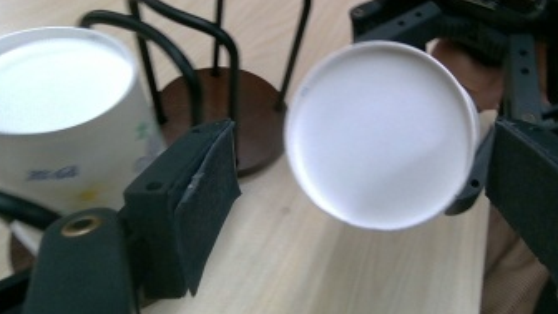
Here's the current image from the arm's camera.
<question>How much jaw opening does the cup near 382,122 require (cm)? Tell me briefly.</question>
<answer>I'd put it at 5.3 centimetres.</answer>
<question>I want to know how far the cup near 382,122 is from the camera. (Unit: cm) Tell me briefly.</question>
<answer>Looks like 10.1 centimetres.</answer>
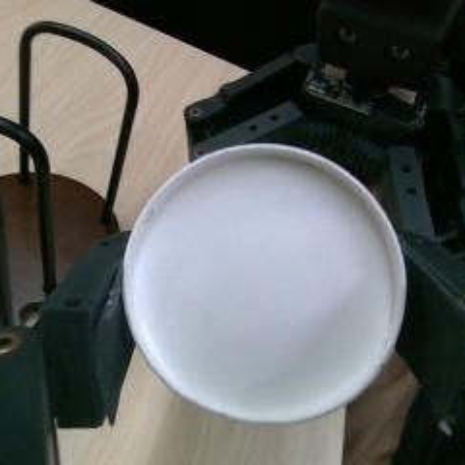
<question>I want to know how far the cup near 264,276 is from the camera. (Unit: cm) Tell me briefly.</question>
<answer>Looks like 7.8 centimetres.</answer>
